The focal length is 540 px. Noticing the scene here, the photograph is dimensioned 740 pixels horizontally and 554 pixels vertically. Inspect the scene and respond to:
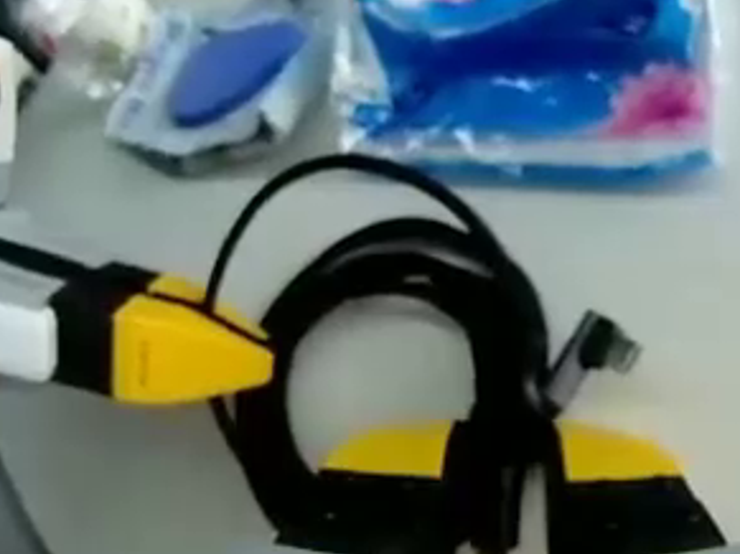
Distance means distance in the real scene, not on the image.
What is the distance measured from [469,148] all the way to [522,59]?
3.6 centimetres

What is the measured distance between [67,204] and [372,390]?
321 mm

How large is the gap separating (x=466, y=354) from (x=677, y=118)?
92 mm

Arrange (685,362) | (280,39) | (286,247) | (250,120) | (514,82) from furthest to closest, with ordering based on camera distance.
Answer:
(280,39) → (250,120) → (286,247) → (514,82) → (685,362)

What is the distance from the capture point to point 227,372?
15.3 cm

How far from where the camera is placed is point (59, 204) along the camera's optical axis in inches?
14.76

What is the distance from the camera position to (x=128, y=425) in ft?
0.703

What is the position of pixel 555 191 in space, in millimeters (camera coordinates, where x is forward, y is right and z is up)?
(154, 56, 25)

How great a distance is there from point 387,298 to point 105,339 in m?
0.087

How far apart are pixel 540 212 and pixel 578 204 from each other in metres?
0.012

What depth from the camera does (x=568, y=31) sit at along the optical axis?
15.1 cm

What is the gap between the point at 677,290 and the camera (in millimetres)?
122

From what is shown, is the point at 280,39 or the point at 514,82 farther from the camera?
the point at 280,39

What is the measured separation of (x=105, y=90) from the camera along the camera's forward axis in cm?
41.6

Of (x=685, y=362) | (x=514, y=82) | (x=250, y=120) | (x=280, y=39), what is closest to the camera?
(x=685, y=362)

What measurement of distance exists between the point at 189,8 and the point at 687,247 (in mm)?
459

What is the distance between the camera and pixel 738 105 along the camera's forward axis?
0.426 feet

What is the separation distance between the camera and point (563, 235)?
147 mm

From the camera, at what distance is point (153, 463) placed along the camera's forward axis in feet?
0.645

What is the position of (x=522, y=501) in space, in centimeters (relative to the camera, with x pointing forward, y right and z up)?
(12.1, 3.4, -5.7)

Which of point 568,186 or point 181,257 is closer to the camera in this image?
point 568,186

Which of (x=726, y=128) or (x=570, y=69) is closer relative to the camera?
(x=726, y=128)

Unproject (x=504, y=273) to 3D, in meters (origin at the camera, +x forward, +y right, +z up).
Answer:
(0.145, 0.037, 0.001)
